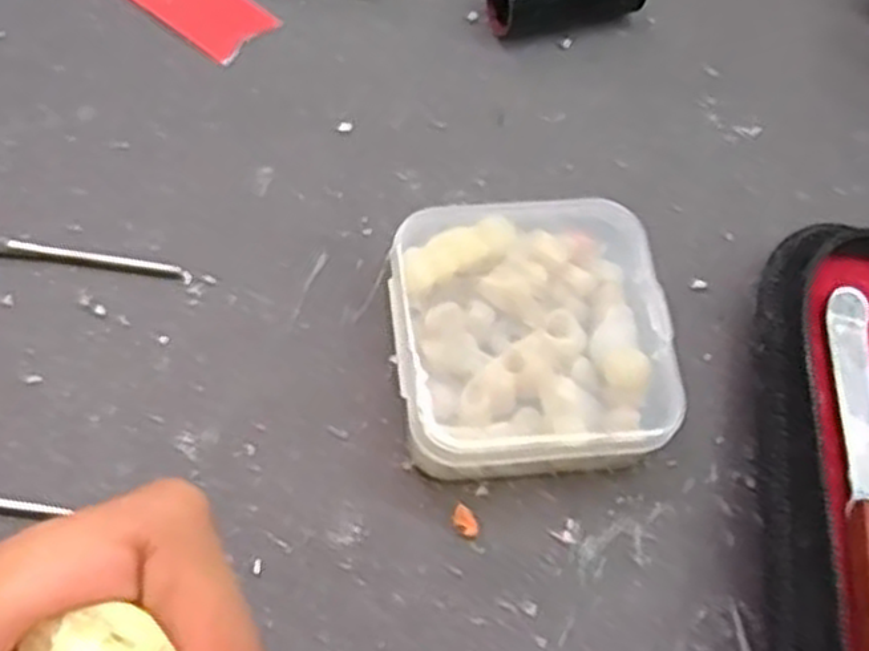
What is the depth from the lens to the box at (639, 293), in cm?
20.9
